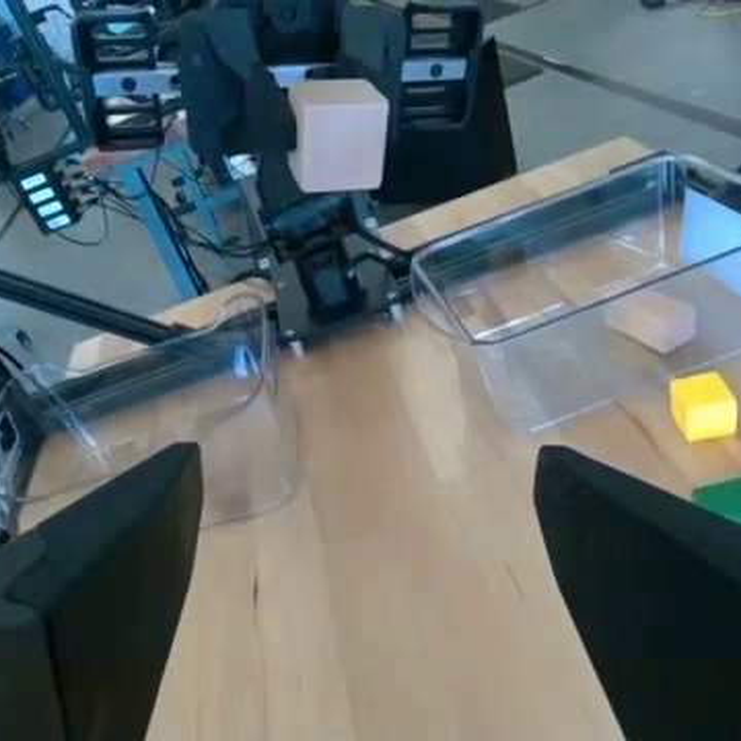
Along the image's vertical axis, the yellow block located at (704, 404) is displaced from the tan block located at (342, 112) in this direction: down.
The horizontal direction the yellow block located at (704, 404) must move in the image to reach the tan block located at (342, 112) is left.
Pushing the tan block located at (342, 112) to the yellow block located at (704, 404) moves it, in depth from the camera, farther
